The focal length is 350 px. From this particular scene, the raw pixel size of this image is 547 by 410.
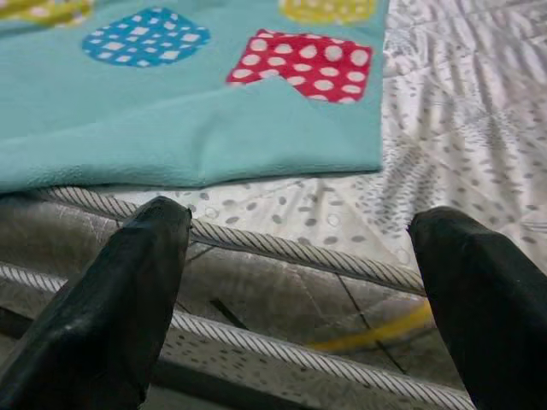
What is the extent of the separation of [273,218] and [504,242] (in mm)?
159

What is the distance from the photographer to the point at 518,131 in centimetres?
31.5

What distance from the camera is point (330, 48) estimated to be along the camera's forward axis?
0.390 metres

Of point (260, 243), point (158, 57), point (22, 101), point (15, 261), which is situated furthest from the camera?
point (158, 57)

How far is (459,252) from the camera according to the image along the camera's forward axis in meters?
0.075

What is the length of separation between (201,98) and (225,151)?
78mm

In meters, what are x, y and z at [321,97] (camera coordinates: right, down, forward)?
(0.045, -0.099, 0.324)

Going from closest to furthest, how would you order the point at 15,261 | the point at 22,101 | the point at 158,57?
1. the point at 15,261
2. the point at 22,101
3. the point at 158,57

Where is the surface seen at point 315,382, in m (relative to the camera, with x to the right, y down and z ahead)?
(0.030, 0.127, 0.249)

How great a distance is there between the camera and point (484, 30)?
0.473 metres

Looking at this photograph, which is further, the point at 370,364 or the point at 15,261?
the point at 15,261

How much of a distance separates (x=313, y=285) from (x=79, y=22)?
0.412m

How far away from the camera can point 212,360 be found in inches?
11.46

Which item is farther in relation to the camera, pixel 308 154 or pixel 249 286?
pixel 308 154

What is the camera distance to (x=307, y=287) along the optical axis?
203 millimetres

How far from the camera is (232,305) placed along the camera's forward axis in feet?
0.718

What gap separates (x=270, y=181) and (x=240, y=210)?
35mm

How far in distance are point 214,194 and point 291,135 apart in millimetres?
85

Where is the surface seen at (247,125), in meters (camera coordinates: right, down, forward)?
(-0.021, -0.064, 0.282)

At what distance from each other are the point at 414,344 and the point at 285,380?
114 millimetres

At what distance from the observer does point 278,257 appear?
20.5 cm

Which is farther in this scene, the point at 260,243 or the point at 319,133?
the point at 319,133

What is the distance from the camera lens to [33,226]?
229mm
